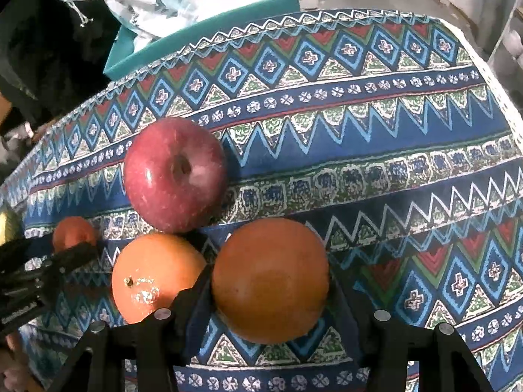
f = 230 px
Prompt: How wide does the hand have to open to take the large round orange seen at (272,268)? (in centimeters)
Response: Somewhere near 5.1 cm.

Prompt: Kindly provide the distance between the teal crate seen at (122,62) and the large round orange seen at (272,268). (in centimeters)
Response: It comes to 40.5 cm.

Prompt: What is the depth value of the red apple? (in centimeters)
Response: Roughly 11.3 cm.

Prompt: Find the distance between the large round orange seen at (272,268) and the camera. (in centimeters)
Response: 8.6 cm, roughly.

